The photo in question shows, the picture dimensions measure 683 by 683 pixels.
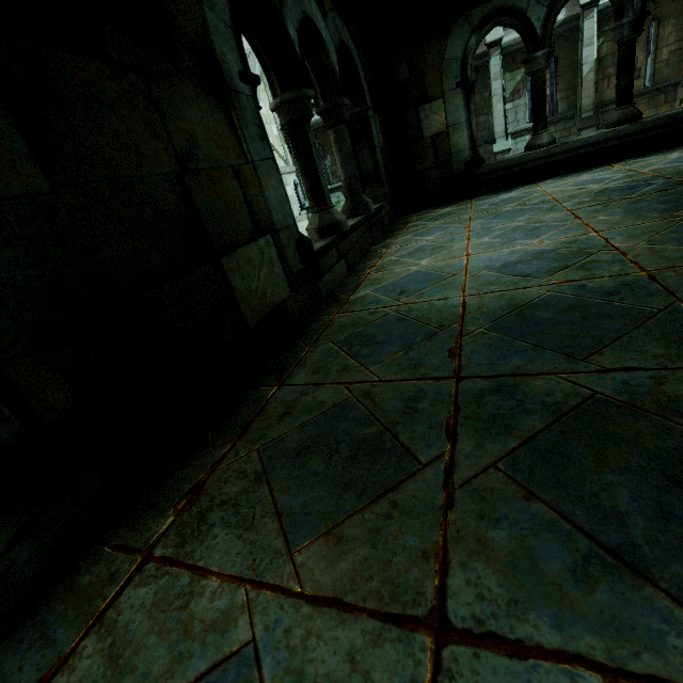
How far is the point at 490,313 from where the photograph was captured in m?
1.80

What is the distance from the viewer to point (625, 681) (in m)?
0.55

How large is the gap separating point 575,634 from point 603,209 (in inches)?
130

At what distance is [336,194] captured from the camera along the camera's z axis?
2156cm

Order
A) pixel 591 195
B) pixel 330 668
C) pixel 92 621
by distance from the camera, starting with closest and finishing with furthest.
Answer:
pixel 330 668
pixel 92 621
pixel 591 195

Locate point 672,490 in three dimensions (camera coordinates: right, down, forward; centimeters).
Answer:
(76, 34, 78)

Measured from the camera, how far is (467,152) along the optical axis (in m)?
5.19

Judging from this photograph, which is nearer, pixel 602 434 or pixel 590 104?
pixel 602 434

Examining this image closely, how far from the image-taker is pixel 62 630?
0.90 m

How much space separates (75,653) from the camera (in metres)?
0.84

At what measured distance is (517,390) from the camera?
4.01 ft

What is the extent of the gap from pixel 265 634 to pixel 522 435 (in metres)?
0.85

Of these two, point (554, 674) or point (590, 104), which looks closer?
point (554, 674)

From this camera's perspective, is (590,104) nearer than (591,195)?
No

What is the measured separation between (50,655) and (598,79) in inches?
902

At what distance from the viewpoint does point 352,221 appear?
12.6 feet

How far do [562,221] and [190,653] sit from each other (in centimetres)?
352

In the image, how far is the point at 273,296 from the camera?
7.19 feet

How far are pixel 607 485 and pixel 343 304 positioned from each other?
1.96m

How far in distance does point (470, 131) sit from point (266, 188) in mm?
4275

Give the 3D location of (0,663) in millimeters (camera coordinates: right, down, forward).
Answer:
(-866, 817, 867)

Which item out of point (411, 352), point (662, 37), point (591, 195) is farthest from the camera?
point (662, 37)

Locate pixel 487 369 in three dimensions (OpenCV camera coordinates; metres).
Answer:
(0.59, 0.11, 1.38)
